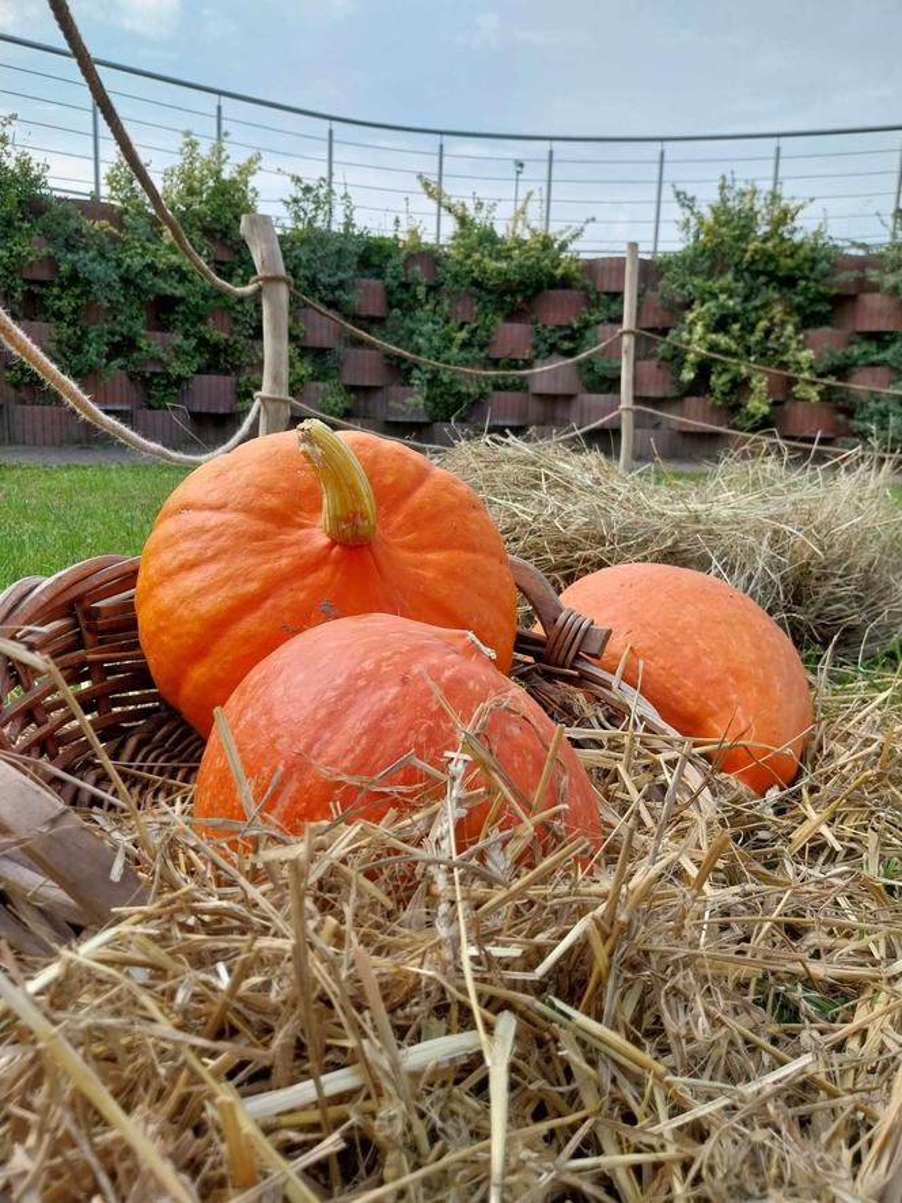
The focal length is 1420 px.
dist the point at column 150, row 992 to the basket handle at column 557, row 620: 17 in.
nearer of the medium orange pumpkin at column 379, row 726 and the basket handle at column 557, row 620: The medium orange pumpkin.
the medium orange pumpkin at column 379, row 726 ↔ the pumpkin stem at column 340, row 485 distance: 8 in.
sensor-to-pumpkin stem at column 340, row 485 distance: 35 in.
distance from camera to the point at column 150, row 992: 25 in.
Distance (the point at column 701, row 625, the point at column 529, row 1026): 18 in.
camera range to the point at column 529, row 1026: 26 in.
